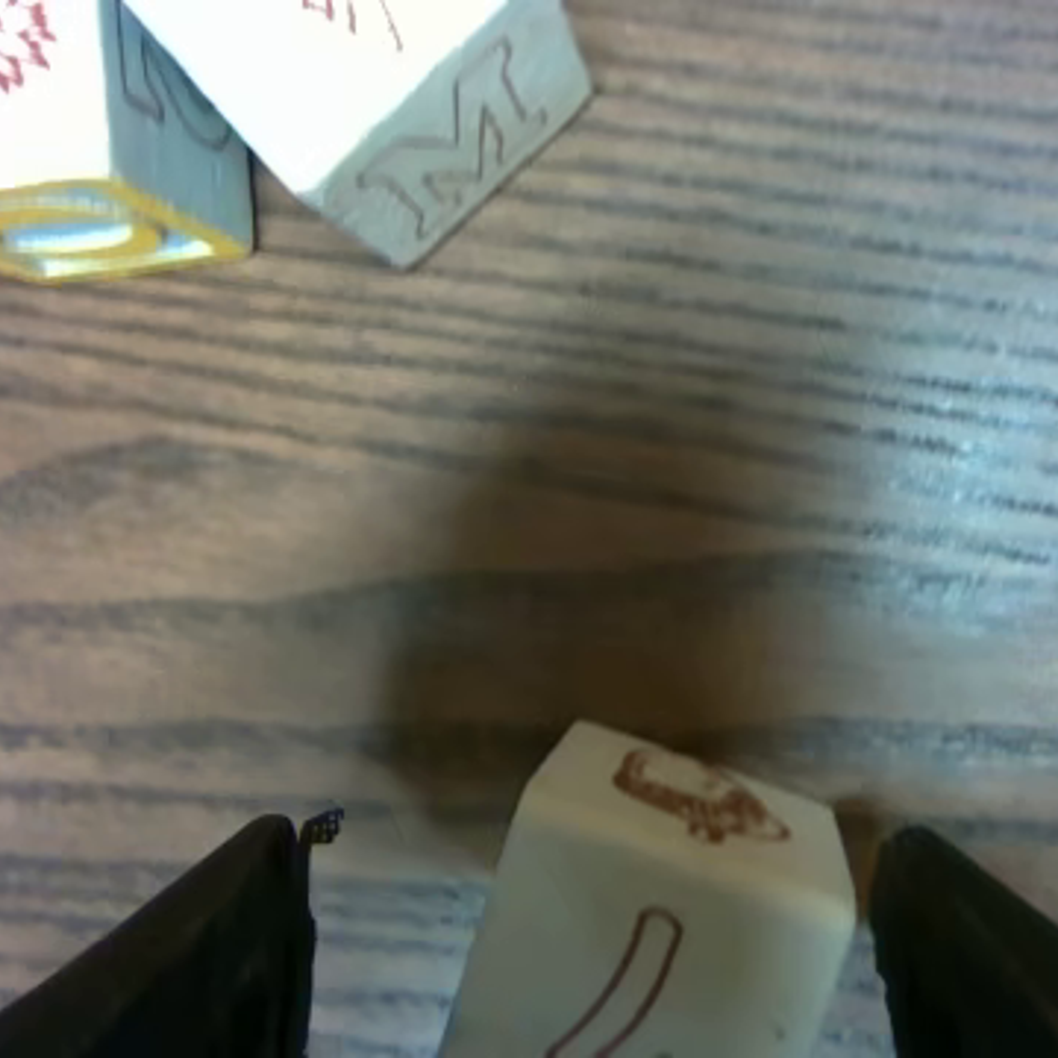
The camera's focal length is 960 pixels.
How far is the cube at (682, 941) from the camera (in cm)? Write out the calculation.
True size ~ 2.9 cm
Edge pixels: (495, 883), (832, 988)
Size in the image = sqrt((832 - 495)**2 + (988 - 883)**2) = 353 px
Distance = focal length * true size / size in the image = 960 * 2.9 / 353 = 7.9 cm
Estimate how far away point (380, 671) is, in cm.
11.5
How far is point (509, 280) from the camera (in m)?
0.11
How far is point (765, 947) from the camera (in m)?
0.08
